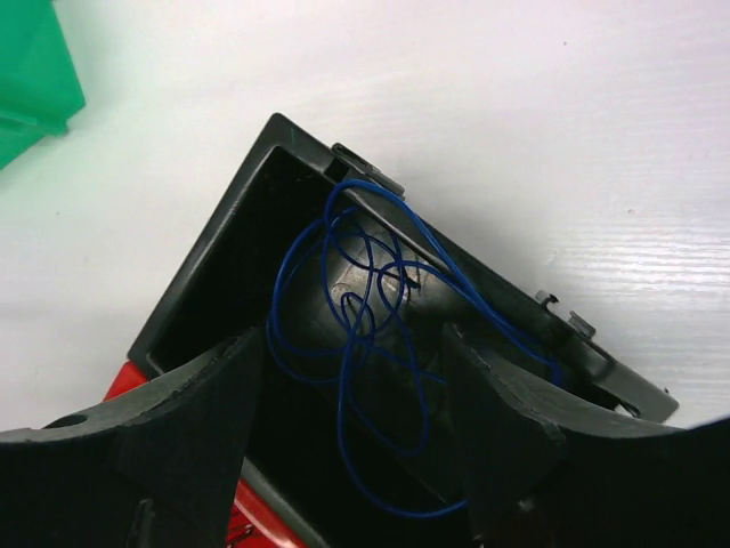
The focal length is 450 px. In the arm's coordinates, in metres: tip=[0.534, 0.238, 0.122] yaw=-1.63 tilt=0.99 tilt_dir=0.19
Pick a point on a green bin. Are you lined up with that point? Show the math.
Green bin: at (41, 94)
Spot straight below the gripper: (414, 325)
Error right in the picture ≈ -0.225 m
Error up in the picture ≈ 0.144 m
Picture right, in the arm's axes = (cos(yaw), sin(yaw)) = (cos(-1.63), sin(-1.63)) = (-0.059, -0.998)
Picture up, in the arm's axes = (-sin(yaw), cos(yaw)) = (0.998, -0.059)
Move = error right × picture right + error up × picture up = -0.225 × (-0.059, -0.998) + 0.144 × (0.998, -0.059) = (0.157, 0.216) m
Target = tip + move = (0.534, 0.238) + (0.157, 0.216) = (0.691, 0.454) m
Distance to move = √(0.157² + 0.216²) = 0.267 m
Lined up (within 0.02 m)? 0.267 ≥ 0.02, so no
